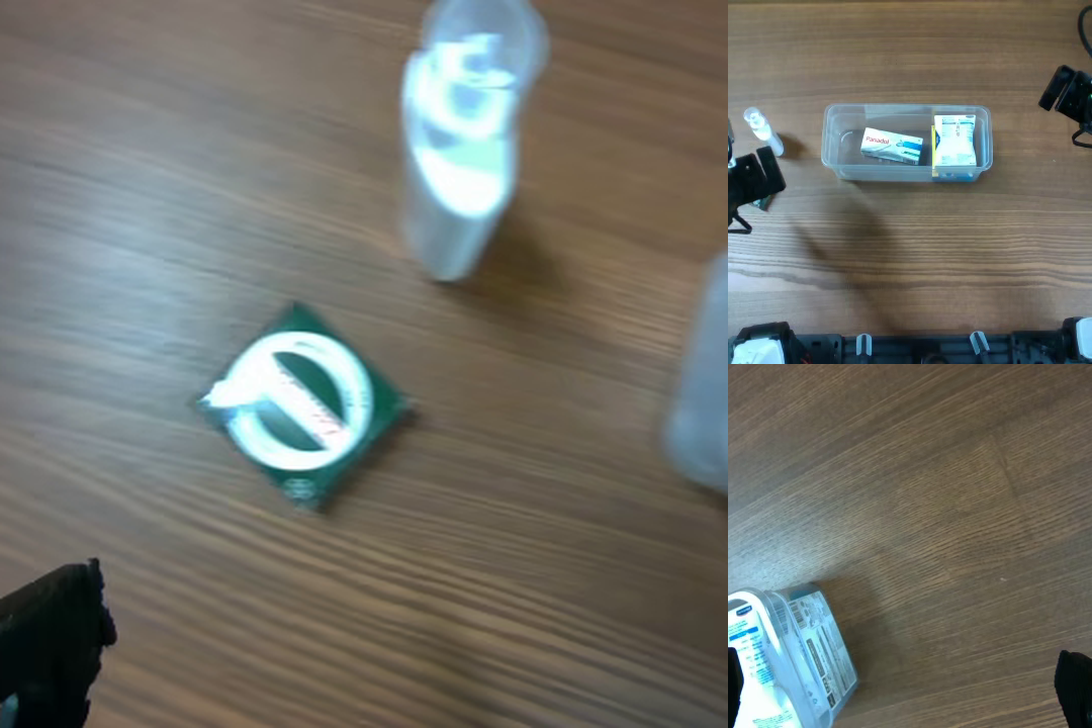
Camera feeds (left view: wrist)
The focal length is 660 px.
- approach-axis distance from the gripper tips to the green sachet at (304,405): 15.9 centimeters.
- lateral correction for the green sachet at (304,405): Left.
